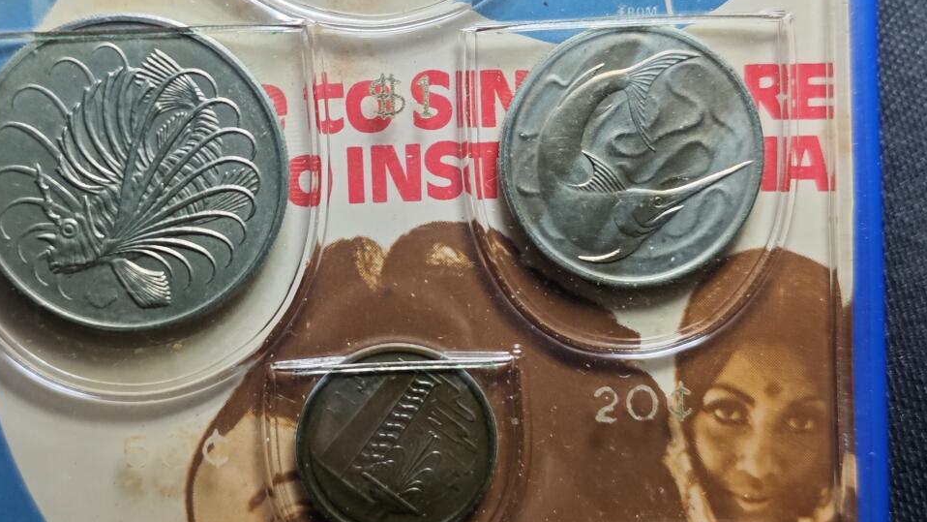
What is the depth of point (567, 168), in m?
0.107
